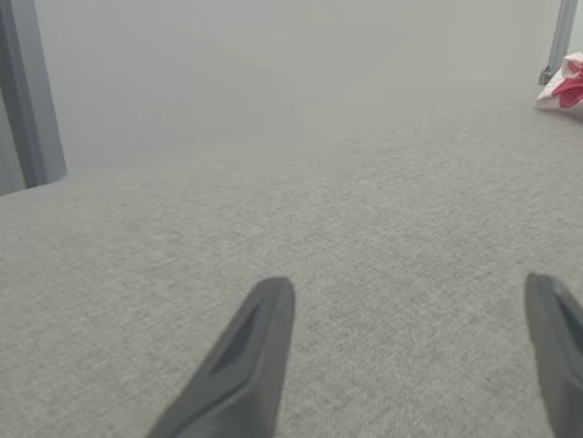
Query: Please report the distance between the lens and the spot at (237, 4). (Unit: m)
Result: 0.645
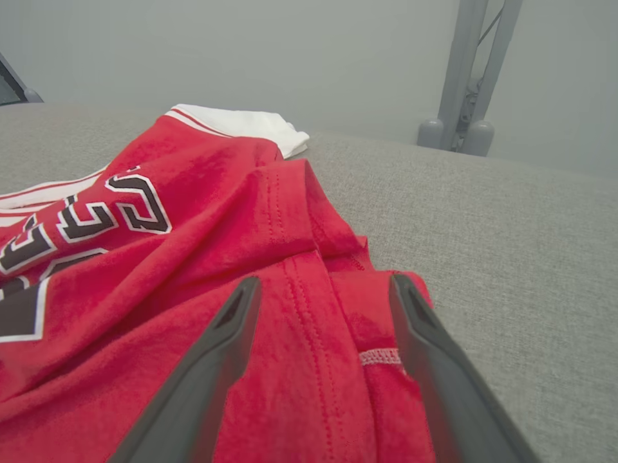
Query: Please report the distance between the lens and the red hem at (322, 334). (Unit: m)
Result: 0.118
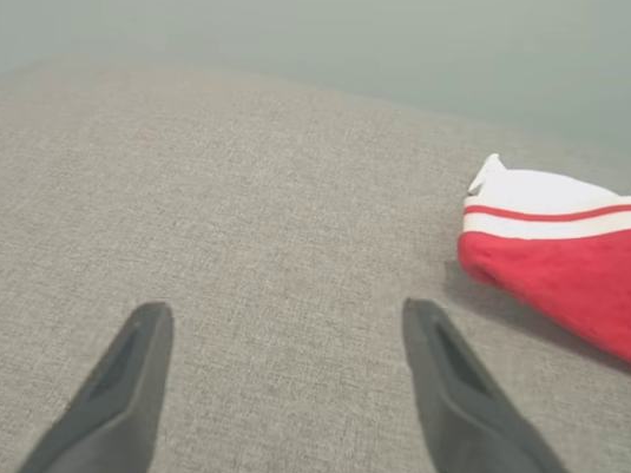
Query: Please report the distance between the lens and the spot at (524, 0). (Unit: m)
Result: 0.644
